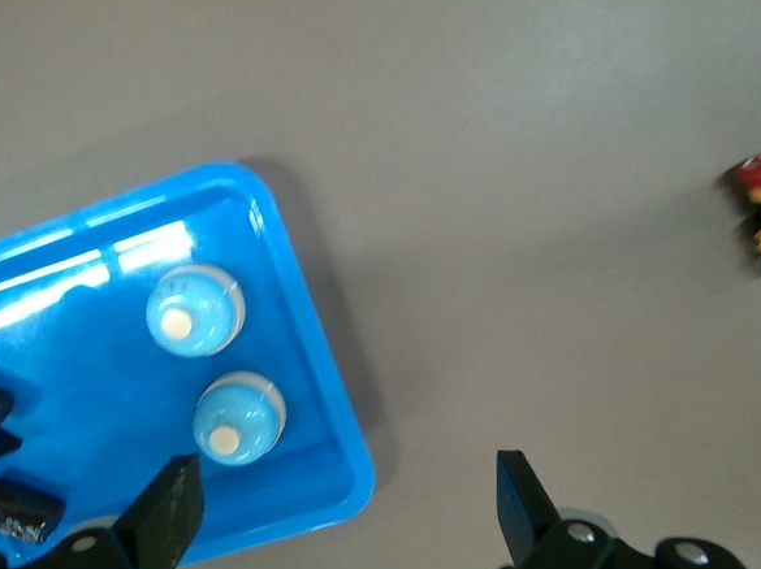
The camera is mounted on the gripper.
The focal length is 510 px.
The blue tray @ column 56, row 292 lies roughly 30.4 centimetres from the fingertips.
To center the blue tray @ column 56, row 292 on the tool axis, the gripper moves 22.3 centimetres left and 2.6 centimetres up.
